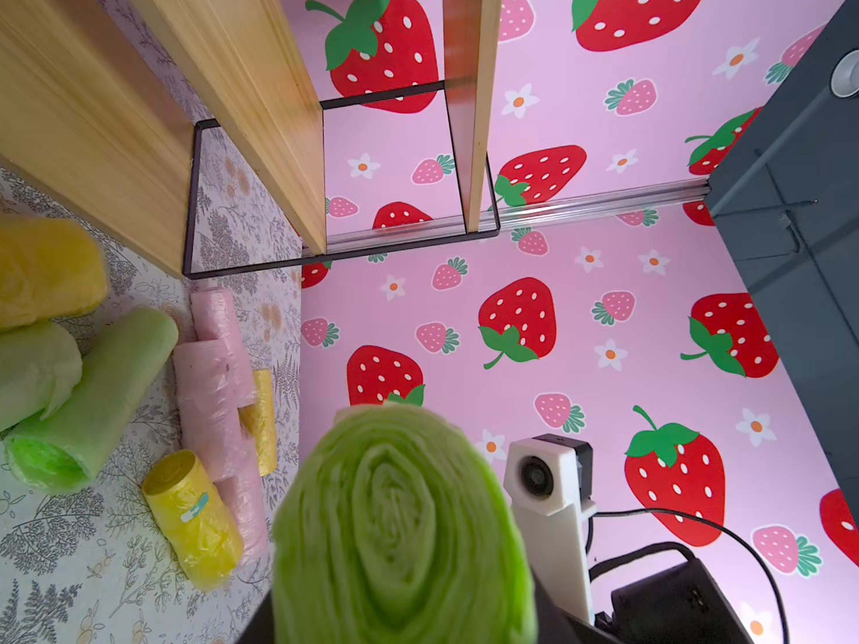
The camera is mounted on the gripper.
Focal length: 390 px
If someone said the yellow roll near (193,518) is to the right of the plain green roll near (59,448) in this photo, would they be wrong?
No.

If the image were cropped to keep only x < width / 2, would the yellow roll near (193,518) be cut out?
No.

